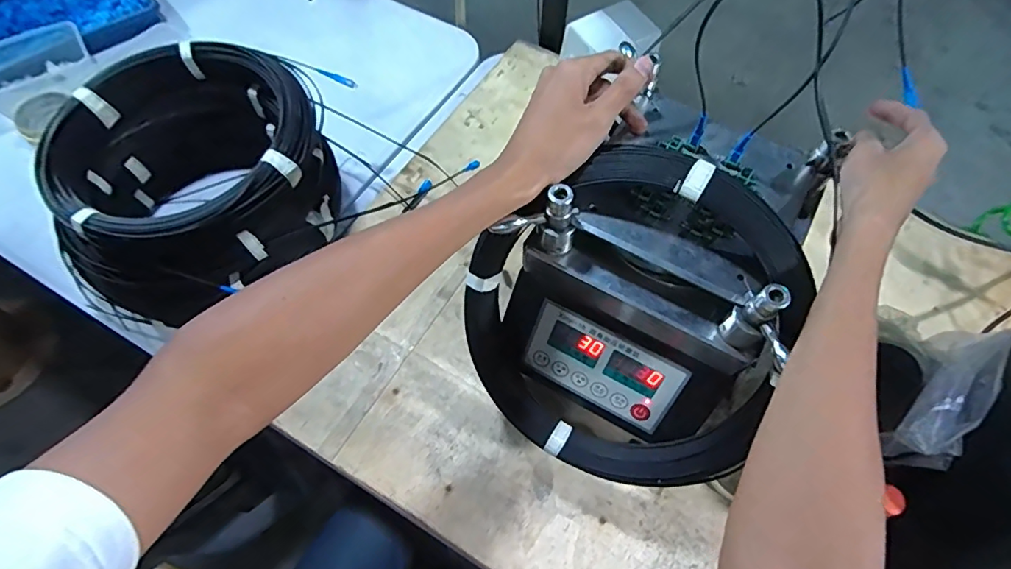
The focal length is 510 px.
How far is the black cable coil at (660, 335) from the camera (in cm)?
46.2
